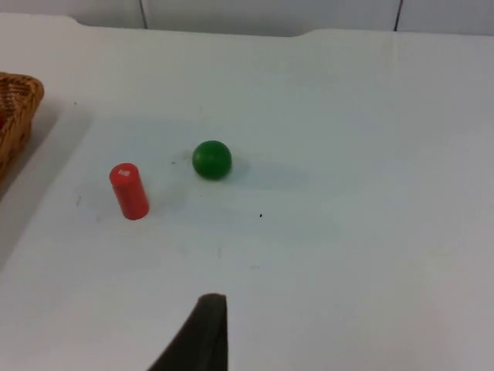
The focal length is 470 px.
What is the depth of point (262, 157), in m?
0.555
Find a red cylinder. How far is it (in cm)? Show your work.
Location: (126, 182)
Edges: (116, 196), (142, 187)
Apparent size = √((142 - 116)² + (196 - 187)²) = 28 px
Real size ≈ 2.7 cm
Distance from the camera = focal length × real size / apparent size = 470 × 2.7 / 28 = 45.3 cm
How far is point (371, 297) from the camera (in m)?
0.430
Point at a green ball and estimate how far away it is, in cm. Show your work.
Location: (211, 158)
Edges: (192, 160), (231, 160)
Apparent size = 231 - 192 = 39 px
Real size ≈ 4.2 cm
Distance from the camera = focal length × real size / apparent size = 470 × 4.2 / 39 = 50.6 cm
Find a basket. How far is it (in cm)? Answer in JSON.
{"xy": [21, 92], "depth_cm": 57.3}
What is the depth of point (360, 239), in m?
0.471
